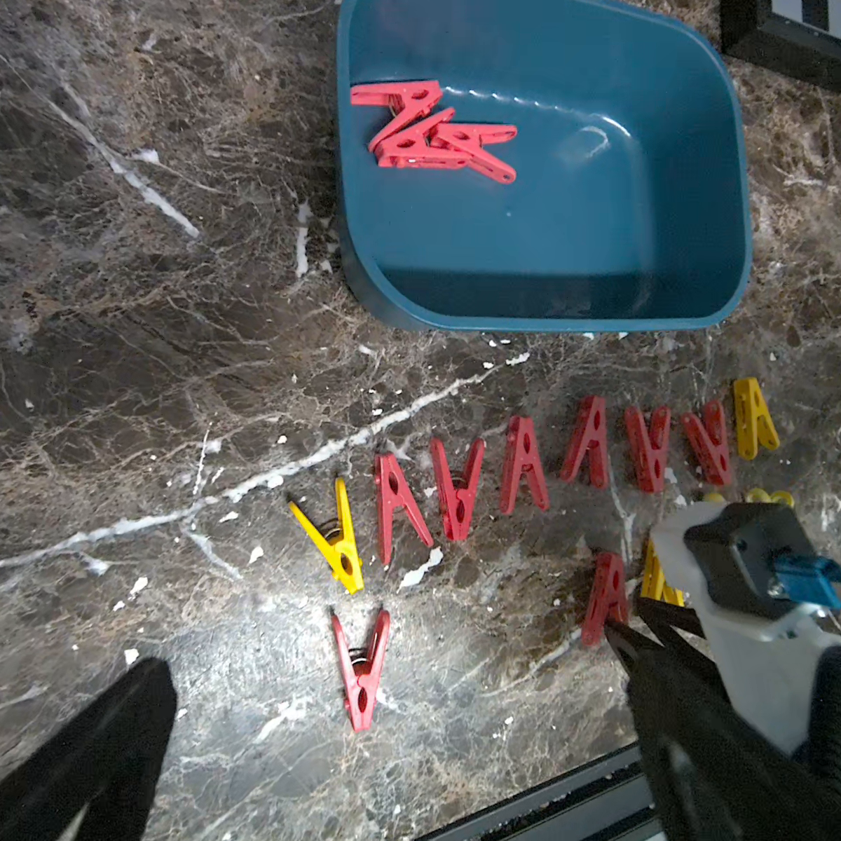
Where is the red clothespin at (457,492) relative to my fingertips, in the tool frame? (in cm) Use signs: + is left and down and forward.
-3, 7, 16
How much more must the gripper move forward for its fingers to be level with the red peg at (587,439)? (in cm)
20
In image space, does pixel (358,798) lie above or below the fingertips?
Below
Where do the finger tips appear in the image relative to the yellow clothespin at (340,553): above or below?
Below
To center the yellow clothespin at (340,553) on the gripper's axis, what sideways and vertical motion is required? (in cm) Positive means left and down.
3, 9
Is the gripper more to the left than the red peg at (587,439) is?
Yes
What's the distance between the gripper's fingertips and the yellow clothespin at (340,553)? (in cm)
15
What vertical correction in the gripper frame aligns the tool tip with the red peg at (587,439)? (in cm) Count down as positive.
6
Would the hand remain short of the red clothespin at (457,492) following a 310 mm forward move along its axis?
No
